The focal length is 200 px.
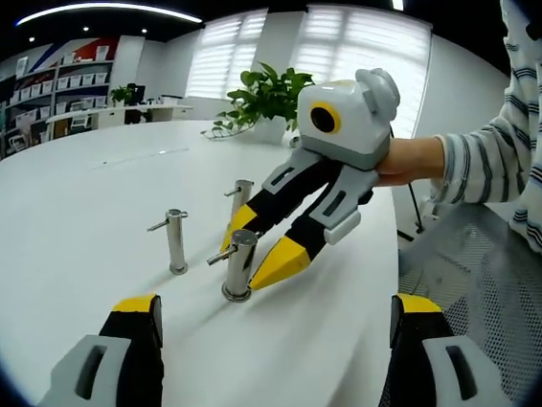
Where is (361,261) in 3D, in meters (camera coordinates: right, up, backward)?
(0.124, -0.079, -0.250)

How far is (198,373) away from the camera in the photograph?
0.311 feet

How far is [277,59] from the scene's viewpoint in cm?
231.7

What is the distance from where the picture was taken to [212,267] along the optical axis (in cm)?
18.9

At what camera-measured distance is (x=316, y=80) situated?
2156 millimetres

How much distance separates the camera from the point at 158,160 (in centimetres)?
41.8

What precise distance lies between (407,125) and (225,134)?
6.814 ft

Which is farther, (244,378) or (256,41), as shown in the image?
(256,41)

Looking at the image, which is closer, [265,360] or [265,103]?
[265,360]

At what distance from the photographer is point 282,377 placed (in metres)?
0.104

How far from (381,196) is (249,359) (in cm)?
59.2

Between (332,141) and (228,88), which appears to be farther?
(228,88)

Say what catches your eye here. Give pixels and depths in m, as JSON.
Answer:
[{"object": "potted plant", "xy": [264, 91], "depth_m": 0.724}]

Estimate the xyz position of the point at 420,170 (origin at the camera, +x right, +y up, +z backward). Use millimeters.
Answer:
(159, 36, -171)

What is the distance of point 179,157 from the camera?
0.461 metres

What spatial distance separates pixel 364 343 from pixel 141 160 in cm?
52.1

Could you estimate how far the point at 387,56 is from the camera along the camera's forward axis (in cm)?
160.3
